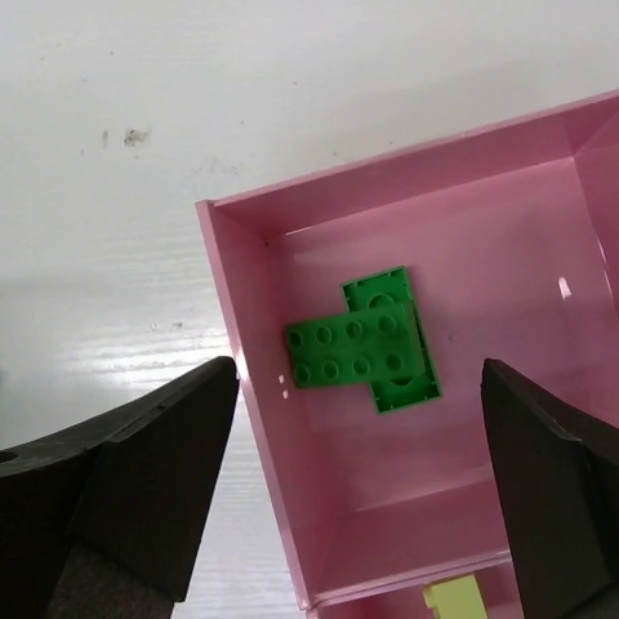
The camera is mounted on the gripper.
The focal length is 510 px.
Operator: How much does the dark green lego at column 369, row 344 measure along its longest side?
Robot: 2.3 inches
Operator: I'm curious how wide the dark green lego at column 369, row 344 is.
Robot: 1.2 inches
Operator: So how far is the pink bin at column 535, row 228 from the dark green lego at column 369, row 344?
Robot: 3.9 inches
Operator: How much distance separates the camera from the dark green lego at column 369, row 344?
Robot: 9.0 inches
